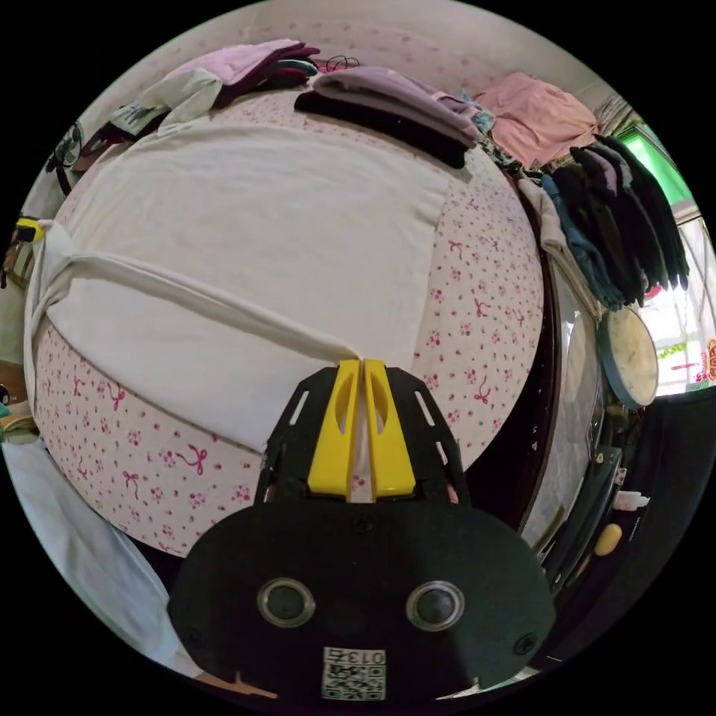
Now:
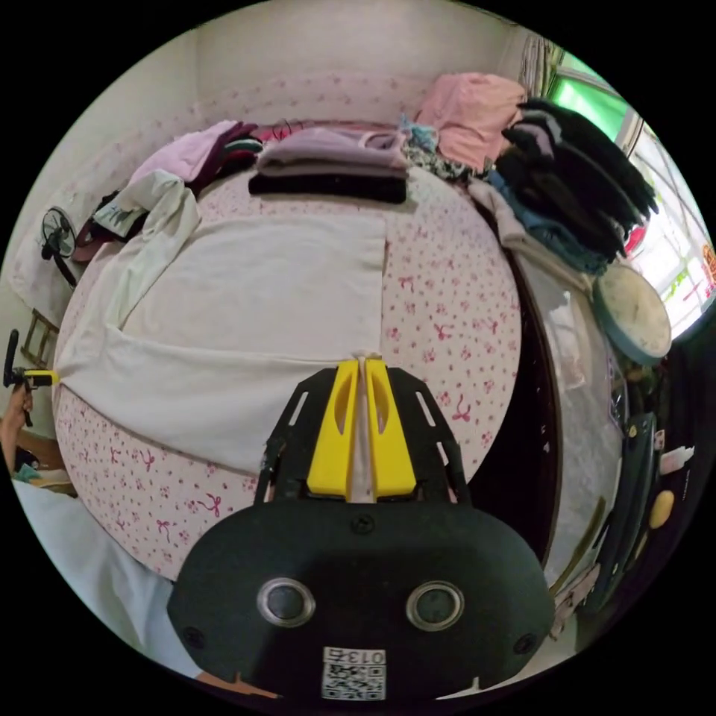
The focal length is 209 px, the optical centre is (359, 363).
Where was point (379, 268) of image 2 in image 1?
[432, 223]
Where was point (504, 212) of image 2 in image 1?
[551, 219]
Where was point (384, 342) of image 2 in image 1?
[428, 301]
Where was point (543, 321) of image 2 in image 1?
[561, 331]
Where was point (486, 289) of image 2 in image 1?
[521, 282]
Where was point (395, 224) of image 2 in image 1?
[450, 186]
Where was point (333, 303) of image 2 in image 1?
[381, 243]
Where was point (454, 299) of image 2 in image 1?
[494, 280]
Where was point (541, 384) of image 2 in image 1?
[543, 387]
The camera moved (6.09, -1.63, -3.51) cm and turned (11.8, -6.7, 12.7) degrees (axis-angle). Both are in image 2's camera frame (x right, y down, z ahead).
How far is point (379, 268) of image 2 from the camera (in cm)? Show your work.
Same point in image 1: (432, 223)
Lens distortion: too large to triangulate
Estimated depth ≈ 30.8 cm
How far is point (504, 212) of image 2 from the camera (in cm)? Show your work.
Same point in image 1: (551, 219)
Lens distortion: too large to triangulate
Estimated depth ≈ 33.5 cm
